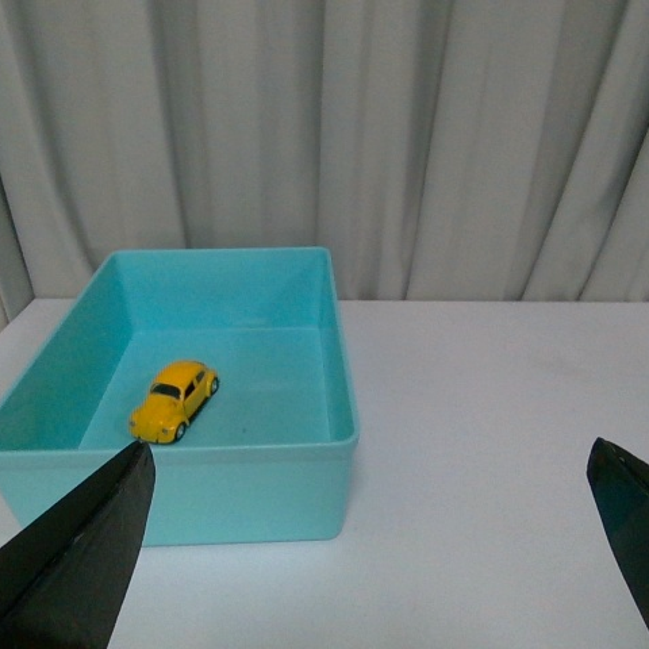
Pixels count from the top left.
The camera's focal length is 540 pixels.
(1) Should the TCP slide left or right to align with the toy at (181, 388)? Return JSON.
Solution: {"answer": "left"}
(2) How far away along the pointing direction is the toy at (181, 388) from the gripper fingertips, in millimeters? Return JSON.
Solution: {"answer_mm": 302}
